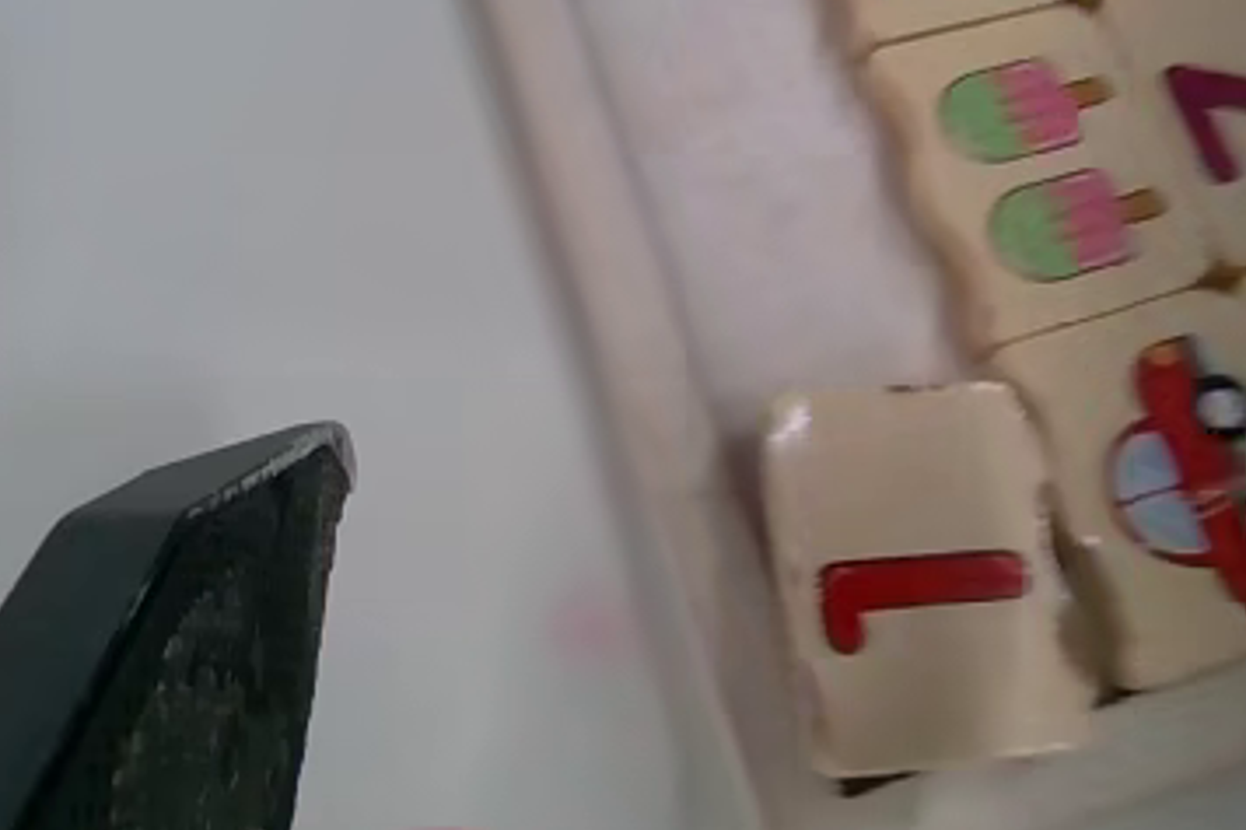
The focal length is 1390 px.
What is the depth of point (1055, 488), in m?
0.137
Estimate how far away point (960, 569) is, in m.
0.131
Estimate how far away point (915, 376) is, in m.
0.140
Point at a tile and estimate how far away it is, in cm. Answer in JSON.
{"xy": [915, 569], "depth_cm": 13.1}
